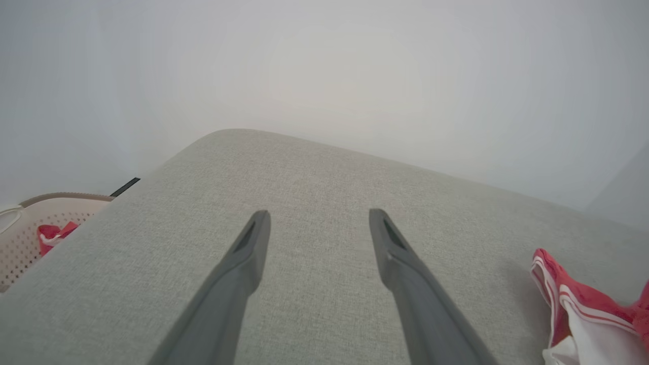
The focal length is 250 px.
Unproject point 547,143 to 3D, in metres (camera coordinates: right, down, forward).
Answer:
(0.552, -0.081, 0.591)

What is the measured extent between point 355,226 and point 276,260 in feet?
0.336

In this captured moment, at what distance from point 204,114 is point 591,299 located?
79.1cm

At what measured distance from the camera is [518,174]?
0.645 meters

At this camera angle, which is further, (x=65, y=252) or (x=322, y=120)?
(x=322, y=120)

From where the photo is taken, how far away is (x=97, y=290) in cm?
20.3

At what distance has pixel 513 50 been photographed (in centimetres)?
49.3

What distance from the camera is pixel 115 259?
228 millimetres

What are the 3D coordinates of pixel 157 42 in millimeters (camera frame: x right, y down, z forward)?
(-395, -322, 585)

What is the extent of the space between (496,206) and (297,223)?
0.318 m

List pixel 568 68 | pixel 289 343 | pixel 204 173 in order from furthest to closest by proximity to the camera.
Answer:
pixel 568 68 → pixel 204 173 → pixel 289 343

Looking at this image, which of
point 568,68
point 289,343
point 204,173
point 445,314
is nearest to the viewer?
point 445,314

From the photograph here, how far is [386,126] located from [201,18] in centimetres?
49.0

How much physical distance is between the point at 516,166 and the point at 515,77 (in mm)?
233

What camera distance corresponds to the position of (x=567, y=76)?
507mm

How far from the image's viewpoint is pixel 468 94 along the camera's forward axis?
55.6 centimetres

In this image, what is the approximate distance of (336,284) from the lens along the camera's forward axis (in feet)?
0.789

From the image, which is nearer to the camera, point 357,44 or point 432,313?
point 432,313

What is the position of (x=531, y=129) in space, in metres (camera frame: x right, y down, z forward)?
(0.499, -0.112, 0.579)

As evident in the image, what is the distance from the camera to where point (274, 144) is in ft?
1.515

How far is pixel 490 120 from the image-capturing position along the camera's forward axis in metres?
0.581

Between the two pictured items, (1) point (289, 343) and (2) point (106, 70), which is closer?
(1) point (289, 343)

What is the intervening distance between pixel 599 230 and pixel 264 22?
2.387ft
